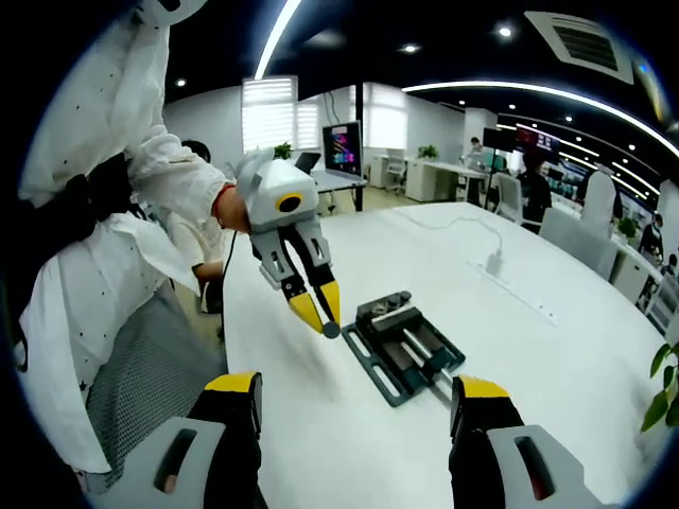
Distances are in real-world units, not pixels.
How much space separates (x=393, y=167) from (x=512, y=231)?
3.805 meters

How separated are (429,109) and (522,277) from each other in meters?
6.025

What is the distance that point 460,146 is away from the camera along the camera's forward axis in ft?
17.677

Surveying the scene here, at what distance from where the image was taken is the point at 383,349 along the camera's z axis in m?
0.292

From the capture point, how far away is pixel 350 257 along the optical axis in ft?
1.817

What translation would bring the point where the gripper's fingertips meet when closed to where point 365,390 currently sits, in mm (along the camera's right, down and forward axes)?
(17, 94, 136)

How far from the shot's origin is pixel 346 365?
0.297m

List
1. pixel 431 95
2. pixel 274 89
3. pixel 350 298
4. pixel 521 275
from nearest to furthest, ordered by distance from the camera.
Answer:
pixel 350 298 < pixel 521 275 < pixel 274 89 < pixel 431 95

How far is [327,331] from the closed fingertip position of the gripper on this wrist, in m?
0.100

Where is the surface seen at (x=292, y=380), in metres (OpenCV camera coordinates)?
(-0.077, 0.149, 0.272)

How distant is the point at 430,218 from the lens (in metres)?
0.814

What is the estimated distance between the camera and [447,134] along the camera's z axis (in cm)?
503.6

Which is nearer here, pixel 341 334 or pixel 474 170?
pixel 341 334

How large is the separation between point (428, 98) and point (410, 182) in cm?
305.8

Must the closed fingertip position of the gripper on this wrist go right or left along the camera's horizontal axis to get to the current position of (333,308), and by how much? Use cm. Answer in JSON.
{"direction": "left", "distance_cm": 2.1}

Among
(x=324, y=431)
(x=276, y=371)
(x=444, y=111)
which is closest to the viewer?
(x=324, y=431)

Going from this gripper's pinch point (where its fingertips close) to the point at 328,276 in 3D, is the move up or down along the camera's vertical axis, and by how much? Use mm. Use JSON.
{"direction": "up", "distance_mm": 55}

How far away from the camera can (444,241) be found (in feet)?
2.118

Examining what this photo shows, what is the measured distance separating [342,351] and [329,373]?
4.4 cm

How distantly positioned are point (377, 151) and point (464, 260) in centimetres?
486.0

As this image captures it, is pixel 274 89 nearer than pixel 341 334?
No

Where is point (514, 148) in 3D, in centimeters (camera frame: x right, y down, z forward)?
(241.6, -178.0, 230.0)

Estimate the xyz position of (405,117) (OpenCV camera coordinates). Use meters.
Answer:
(1.354, -3.687, 4.415)

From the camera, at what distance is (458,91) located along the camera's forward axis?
141.82 inches

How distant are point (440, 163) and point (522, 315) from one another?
427.9cm

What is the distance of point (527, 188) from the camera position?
1509 mm

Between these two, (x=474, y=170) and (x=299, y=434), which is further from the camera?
(x=474, y=170)
